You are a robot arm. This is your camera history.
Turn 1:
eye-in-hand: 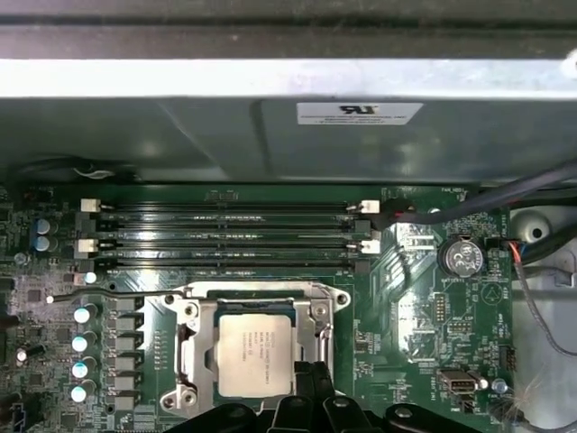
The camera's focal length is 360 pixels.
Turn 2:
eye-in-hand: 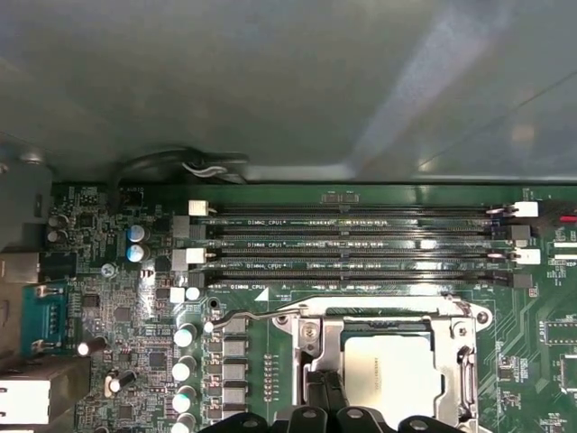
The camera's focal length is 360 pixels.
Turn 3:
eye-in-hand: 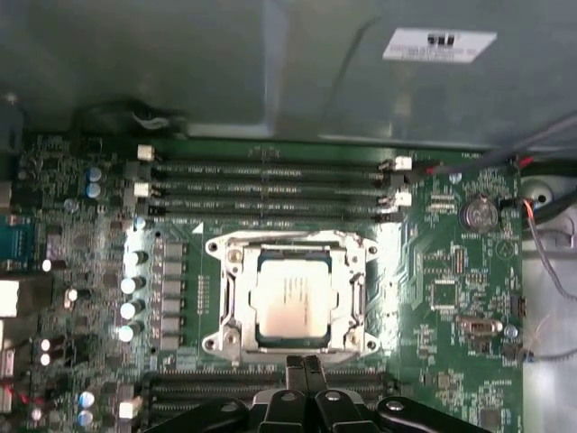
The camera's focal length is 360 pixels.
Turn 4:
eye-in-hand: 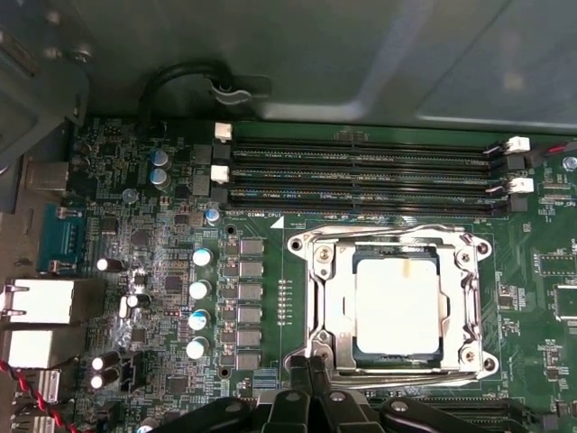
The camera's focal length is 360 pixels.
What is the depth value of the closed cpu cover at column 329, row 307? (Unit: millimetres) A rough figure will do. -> 166
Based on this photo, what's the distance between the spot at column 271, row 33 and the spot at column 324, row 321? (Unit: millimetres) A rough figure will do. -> 122
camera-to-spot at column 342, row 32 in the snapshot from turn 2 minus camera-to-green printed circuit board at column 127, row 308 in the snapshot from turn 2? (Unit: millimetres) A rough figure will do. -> -105
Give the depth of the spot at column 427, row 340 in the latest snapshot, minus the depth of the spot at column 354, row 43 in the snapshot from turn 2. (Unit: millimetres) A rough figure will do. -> 99
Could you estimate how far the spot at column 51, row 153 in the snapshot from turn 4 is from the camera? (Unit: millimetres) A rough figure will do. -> 158
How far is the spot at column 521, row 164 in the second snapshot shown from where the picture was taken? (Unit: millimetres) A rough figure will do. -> 140
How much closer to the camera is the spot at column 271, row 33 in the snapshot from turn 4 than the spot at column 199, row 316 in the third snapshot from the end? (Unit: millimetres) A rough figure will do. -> 41
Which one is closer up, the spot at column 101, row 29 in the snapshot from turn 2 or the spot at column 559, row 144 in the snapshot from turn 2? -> spot at column 101, row 29 in the snapshot from turn 2
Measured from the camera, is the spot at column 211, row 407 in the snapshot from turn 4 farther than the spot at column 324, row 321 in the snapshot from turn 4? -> Nope
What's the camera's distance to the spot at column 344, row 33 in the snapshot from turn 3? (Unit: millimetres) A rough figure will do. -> 106
